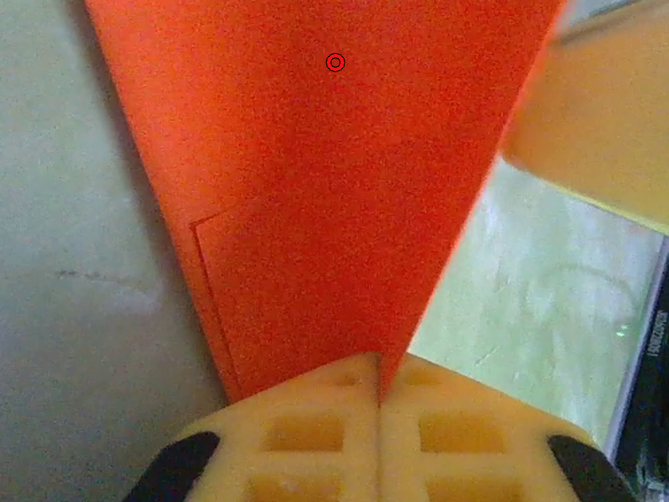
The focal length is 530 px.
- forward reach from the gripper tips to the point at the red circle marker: 0.6 centimetres.
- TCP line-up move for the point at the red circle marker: 0.7 centimetres left, 5.0 centimetres up.
